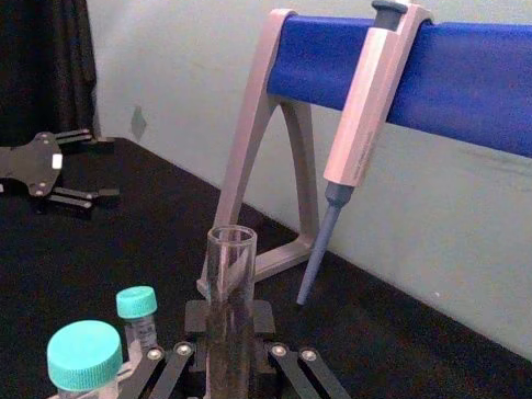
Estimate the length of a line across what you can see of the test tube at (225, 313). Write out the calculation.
Real size ≈ 1.4 cm
Opposite edges: (207, 313), (251, 313)
Size in pixels = 251 - 207 = 44 px
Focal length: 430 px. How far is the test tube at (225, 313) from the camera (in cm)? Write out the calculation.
Depth = focal length · real size / size in pixels = 430 · 1.4 / 44 = 13.7 cm
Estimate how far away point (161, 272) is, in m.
0.472
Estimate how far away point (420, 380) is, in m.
0.339
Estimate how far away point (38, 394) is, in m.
0.321
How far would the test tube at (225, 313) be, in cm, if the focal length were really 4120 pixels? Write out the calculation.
Depth = focal length · real size / size in pixels = 4120 · 1.4 / 44 = 131.1 cm
